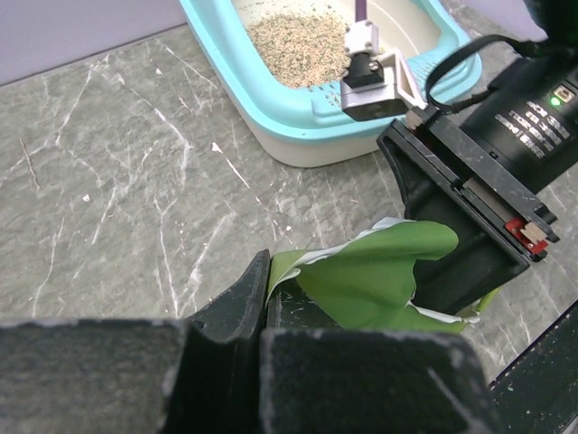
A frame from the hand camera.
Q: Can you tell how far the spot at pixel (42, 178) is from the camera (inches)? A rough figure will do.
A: 18 inches or so.
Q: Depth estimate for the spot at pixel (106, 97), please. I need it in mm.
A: It's about 539 millimetres away.
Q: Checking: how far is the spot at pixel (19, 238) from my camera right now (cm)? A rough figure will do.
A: Roughly 41 centimetres.
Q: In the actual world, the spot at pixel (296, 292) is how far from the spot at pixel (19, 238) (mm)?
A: Approximately 448 millimetres.
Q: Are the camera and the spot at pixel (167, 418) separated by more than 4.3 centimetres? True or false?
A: false
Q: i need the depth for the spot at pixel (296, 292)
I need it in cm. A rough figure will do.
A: I'd estimate 10 centimetres.
